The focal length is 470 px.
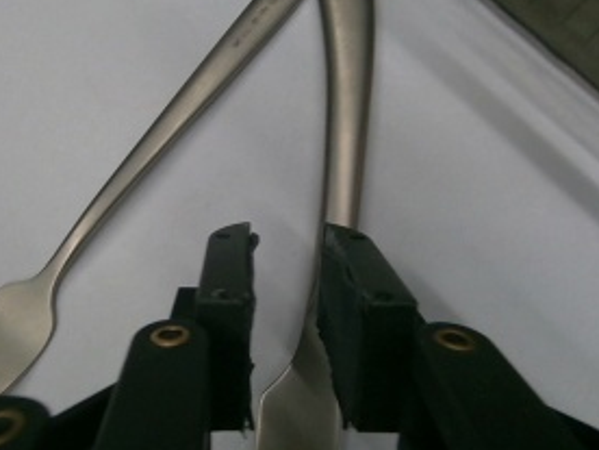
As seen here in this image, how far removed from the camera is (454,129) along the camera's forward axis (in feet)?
0.492

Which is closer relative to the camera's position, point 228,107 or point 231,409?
point 231,409

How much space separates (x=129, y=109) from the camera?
14.4 cm

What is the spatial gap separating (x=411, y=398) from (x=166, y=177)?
96mm

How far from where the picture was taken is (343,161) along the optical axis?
5.68 inches

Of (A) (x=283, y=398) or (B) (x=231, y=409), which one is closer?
(B) (x=231, y=409)

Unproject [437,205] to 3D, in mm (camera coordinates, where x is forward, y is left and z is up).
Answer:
(143, -39, 6)

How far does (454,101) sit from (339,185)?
0.150ft

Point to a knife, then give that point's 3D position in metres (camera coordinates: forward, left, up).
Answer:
(343, 96), at (0.150, -0.013, 0.040)

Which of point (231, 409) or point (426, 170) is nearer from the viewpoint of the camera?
point (231, 409)

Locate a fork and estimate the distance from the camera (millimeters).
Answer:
[137, 170], 138 millimeters

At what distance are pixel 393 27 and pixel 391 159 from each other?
0.047 meters

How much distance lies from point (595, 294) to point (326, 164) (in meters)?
0.081

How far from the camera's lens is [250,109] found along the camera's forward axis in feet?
0.482

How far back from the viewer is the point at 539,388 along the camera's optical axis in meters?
0.131

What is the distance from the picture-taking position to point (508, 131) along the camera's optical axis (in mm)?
151

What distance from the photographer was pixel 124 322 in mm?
127

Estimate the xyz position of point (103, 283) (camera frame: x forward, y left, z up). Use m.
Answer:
(0.129, 0.056, -0.017)

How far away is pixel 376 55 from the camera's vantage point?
0.156 meters
